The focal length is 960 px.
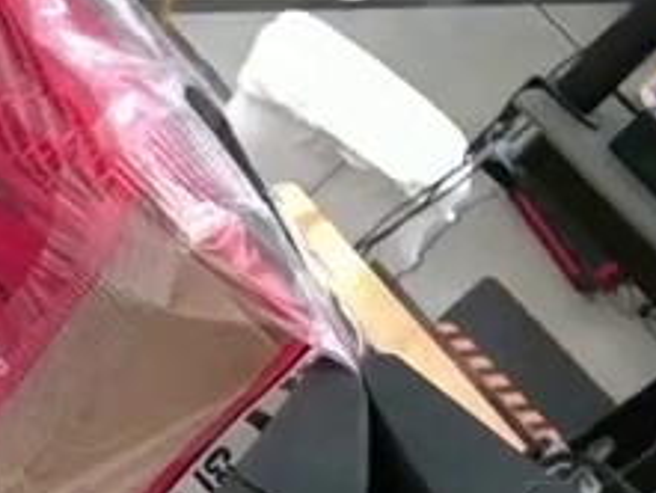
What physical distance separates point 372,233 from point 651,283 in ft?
2.238

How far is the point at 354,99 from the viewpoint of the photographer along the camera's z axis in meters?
1.611

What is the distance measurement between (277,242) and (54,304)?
30mm

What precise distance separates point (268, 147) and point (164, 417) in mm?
1498

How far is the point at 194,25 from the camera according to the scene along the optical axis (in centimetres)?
270.9

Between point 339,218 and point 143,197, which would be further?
point 339,218

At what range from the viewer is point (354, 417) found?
90 mm

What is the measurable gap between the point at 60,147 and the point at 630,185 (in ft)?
2.851

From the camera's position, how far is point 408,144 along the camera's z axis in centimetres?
161.1

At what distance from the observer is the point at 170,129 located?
0.389ft

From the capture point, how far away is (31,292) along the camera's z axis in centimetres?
12.0

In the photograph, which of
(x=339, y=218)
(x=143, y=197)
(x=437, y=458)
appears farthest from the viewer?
(x=339, y=218)

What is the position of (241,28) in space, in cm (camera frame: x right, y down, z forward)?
(-26.1, -65.2, 286.6)

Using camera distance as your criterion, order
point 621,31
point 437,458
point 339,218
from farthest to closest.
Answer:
point 339,218 > point 621,31 > point 437,458

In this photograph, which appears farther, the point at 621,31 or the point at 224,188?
the point at 621,31

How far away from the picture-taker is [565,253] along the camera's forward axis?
313.9 centimetres

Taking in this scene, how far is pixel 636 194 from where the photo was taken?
36.42 inches

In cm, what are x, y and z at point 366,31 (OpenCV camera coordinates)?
(13.1, -76.5, 343.4)

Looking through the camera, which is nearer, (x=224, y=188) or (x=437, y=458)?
(x=437, y=458)

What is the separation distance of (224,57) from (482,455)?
267.7 centimetres

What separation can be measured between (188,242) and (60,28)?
0.118 ft

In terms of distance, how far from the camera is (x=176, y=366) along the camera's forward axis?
0.112 meters

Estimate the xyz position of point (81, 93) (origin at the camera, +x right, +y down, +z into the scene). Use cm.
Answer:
(-3.1, -1.9, 11.9)
